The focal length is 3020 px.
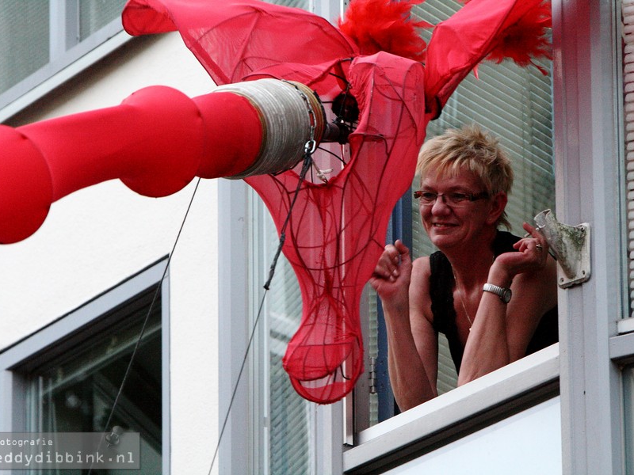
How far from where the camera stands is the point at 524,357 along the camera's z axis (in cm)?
913

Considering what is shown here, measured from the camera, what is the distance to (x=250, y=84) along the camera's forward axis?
24.8ft

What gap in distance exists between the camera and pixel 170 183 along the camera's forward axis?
7.00m

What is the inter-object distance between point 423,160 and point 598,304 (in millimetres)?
1902

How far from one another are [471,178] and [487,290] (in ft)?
2.74

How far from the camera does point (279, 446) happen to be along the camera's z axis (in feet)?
36.3

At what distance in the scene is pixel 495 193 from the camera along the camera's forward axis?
9.91 meters

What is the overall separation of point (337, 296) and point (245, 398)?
305 centimetres

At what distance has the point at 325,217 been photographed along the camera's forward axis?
827 cm

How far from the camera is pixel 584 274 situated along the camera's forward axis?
826 cm

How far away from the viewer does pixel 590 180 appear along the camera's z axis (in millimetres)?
8358

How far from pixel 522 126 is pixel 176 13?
90.8 inches

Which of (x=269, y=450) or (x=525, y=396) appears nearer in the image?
(x=525, y=396)

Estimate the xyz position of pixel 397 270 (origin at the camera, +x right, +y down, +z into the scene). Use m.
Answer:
(0.25, 0.10, 9.57)

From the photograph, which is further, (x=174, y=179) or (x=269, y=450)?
(x=269, y=450)

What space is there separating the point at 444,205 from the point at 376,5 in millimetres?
864

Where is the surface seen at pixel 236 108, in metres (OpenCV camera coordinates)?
(-0.19, -0.31, 7.28)

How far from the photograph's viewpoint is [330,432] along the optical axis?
32.7 ft

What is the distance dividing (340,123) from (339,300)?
484 millimetres

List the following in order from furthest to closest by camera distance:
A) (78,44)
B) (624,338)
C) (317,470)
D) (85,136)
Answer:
(78,44)
(317,470)
(624,338)
(85,136)

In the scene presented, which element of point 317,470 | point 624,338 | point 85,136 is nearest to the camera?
point 85,136

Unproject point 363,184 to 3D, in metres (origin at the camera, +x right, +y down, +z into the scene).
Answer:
(0.13, -0.14, 8.18)
